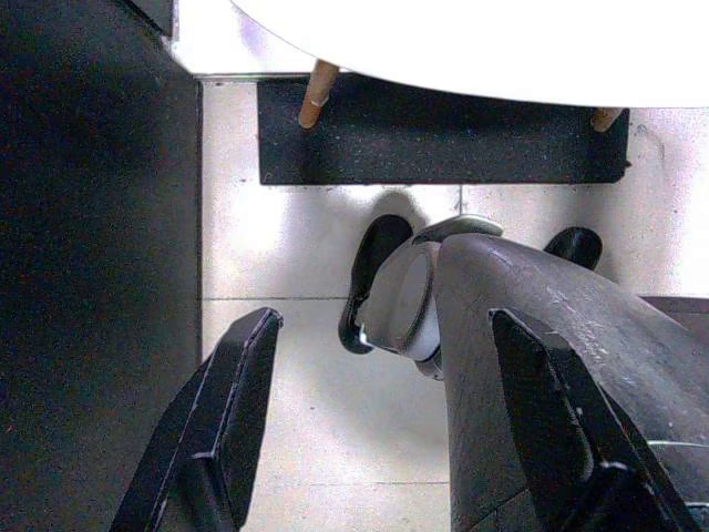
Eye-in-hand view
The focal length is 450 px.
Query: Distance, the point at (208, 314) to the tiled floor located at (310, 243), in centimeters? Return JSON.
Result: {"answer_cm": 17.6}
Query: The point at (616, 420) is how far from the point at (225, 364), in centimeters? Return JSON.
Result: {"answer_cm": 6.9}
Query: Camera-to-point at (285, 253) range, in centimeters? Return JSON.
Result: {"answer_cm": 62.4}
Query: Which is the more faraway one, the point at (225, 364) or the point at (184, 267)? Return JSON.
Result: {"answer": "point at (184, 267)"}
